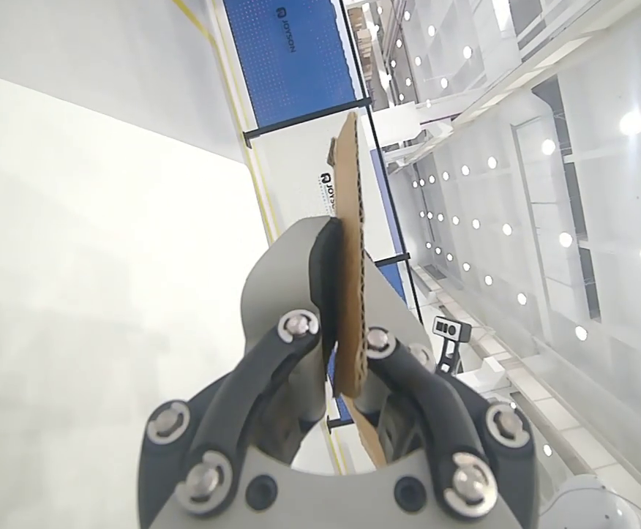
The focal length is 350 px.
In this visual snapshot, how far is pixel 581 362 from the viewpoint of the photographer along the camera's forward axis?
495.5 centimetres

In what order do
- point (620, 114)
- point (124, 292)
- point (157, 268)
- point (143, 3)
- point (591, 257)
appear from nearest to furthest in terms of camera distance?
point (124, 292), point (157, 268), point (143, 3), point (620, 114), point (591, 257)

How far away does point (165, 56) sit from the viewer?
6.243ft

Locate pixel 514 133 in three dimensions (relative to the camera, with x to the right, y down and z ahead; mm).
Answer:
(2973, -2001, 5058)

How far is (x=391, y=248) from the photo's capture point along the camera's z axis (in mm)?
3213

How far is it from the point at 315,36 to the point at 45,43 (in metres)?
2.42

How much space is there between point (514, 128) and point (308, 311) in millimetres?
6105

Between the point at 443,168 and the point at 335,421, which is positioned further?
the point at 443,168

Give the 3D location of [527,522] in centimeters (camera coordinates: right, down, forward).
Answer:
(3.5, 4.4, 5.7)

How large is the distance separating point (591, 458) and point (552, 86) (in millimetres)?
4953

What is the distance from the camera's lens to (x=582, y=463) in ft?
14.42

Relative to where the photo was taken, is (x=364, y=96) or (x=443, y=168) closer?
(x=364, y=96)

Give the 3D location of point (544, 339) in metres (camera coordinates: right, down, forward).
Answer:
(3.689, 1.252, 5.573)

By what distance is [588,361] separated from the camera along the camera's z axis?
4825 millimetres

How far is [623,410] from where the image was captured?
4157 mm

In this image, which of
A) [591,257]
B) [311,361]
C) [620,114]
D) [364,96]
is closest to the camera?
[311,361]

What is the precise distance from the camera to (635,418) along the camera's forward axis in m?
3.99

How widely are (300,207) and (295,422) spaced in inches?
127.22

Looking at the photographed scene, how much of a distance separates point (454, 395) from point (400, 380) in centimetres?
1.2

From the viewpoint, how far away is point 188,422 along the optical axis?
7.4 cm

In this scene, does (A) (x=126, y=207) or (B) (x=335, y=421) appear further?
(B) (x=335, y=421)

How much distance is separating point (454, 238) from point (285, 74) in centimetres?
520.1

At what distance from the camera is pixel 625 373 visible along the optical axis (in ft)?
13.87
